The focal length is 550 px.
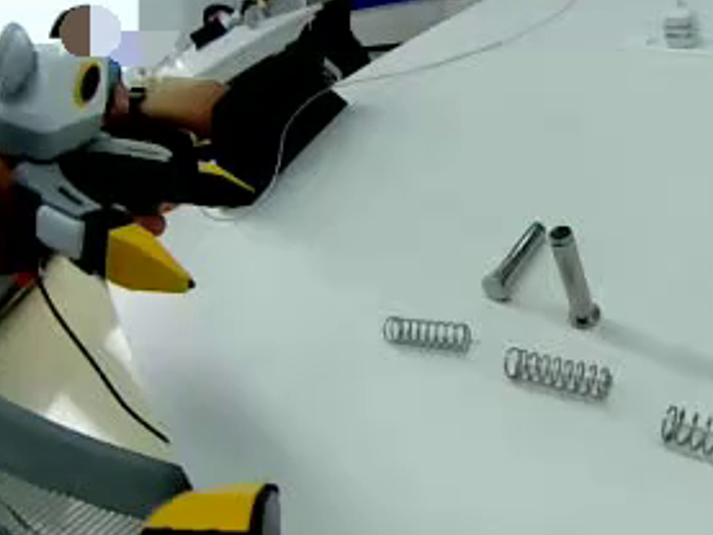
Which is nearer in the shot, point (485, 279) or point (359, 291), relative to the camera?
point (485, 279)

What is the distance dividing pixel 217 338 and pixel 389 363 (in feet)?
0.565

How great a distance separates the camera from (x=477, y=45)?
0.712 metres

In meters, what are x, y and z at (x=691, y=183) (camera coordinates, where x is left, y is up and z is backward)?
(-0.212, 0.054, -0.296)

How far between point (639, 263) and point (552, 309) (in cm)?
5.7

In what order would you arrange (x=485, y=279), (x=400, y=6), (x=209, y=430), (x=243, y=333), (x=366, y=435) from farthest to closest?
(x=400, y=6), (x=243, y=333), (x=209, y=430), (x=485, y=279), (x=366, y=435)

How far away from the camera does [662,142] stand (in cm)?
34.3

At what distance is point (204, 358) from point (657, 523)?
1.094 feet

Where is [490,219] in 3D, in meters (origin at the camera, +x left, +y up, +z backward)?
(-0.092, 0.033, -0.367)

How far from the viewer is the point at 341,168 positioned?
561 millimetres

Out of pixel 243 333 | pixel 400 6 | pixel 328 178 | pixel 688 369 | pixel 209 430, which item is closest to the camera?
pixel 688 369

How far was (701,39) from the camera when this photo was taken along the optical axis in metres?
0.445

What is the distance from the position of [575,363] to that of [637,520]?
0.085 metres

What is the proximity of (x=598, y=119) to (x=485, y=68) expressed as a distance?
244 mm

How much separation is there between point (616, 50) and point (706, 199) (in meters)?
0.313

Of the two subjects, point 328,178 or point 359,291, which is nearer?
point 359,291

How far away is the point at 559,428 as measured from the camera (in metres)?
0.222

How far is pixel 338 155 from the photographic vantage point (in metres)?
0.594

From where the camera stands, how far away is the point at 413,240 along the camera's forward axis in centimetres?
39.2

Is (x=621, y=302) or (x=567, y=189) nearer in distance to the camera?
(x=621, y=302)

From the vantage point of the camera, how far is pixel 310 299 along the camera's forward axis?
1.308 feet

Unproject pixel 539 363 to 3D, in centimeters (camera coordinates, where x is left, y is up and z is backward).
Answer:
(-8.6, -4.7, -24.7)

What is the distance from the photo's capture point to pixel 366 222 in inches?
17.59
